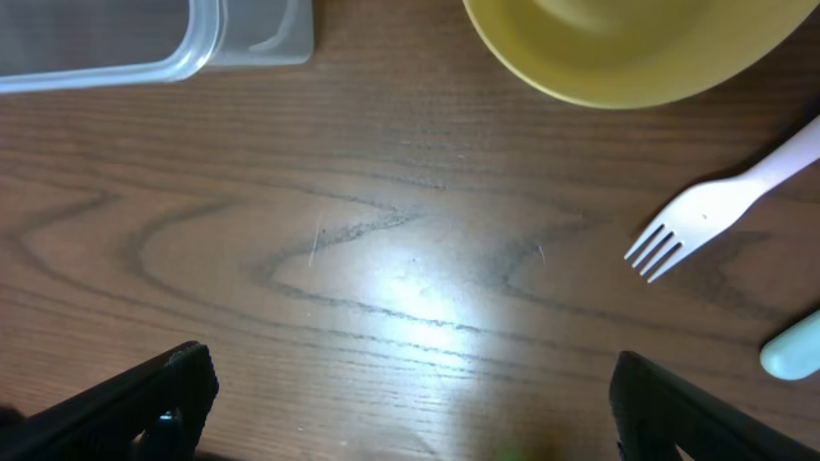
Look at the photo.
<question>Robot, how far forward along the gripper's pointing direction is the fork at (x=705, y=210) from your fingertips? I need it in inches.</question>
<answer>Around 4.0 in to go.</answer>
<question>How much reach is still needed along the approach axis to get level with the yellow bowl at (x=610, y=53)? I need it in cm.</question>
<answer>Still 12.1 cm.</answer>
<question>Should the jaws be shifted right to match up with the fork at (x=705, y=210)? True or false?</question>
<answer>true</answer>
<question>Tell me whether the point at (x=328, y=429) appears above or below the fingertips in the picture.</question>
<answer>The point at (x=328, y=429) appears below the fingertips in the picture.</answer>
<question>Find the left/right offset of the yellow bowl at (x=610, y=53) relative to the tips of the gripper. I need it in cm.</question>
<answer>8.7 cm to the right, roughly.</answer>
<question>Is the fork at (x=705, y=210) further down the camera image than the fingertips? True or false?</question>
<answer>False.</answer>
